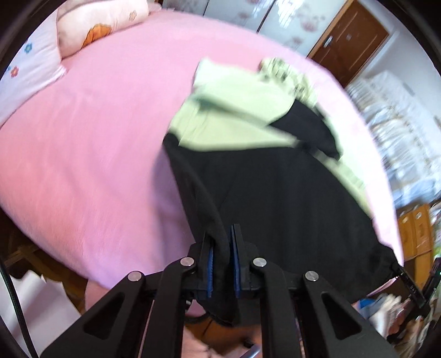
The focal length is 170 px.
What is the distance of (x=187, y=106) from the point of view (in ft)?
0.803

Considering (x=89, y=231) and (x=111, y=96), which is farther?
(x=111, y=96)

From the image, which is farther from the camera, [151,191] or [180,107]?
[180,107]

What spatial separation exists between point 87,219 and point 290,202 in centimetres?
26.1

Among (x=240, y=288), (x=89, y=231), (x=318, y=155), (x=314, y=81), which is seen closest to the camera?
(x=240, y=288)

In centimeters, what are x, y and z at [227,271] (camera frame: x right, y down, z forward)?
(0.5, 4.6, 8.4)

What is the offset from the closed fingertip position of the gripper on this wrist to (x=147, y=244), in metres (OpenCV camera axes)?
(-0.078, 0.028, 0.035)

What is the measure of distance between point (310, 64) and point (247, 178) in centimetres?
146.2

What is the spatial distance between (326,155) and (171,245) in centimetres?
34.3

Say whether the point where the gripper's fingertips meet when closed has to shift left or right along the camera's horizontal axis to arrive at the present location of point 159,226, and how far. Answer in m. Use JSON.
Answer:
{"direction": "left", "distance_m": 0.067}

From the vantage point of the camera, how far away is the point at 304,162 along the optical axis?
26.8 centimetres

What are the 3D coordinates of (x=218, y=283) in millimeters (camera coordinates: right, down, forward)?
(0, 52, 81)

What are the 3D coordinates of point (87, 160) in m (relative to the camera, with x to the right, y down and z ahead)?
(-0.177, -0.036, 0.175)

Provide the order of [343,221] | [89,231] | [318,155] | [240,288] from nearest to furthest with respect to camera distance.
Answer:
[240,288] < [89,231] < [343,221] < [318,155]

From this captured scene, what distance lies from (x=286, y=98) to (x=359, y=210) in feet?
1.018

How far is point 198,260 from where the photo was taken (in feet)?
0.259

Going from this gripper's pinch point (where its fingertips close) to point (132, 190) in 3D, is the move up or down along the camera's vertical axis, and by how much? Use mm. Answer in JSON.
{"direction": "up", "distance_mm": 32}

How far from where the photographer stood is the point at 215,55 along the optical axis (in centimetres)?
43.9

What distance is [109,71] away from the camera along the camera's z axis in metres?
0.260

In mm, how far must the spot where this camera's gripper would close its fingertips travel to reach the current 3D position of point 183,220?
70

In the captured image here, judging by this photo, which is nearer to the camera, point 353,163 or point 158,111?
point 158,111

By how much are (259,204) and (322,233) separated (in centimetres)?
11.9

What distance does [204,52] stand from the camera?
429 mm

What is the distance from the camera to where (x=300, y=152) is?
277 mm

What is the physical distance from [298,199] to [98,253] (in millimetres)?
271

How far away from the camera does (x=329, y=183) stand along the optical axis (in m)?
0.269

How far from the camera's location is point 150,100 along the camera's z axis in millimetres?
249
